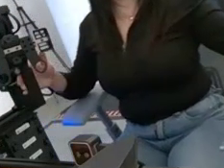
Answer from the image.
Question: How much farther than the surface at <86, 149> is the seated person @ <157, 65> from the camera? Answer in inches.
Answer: 8.2

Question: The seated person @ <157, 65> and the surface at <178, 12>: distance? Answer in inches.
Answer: 5.1

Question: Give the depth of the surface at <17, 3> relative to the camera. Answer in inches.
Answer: 99.5

